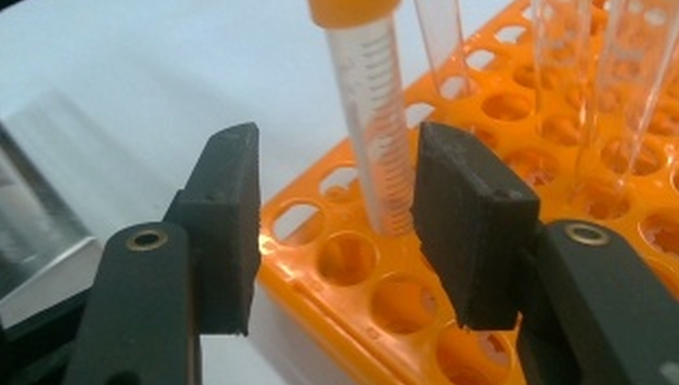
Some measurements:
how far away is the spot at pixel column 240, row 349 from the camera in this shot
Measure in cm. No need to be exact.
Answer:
19 cm
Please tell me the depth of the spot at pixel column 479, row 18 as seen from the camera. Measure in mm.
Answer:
318 mm
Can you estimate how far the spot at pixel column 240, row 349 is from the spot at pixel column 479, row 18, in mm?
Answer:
258 mm
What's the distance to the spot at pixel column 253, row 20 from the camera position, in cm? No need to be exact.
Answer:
36 cm
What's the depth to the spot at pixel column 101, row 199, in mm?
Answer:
250 mm
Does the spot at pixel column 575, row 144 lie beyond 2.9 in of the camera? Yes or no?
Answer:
Yes
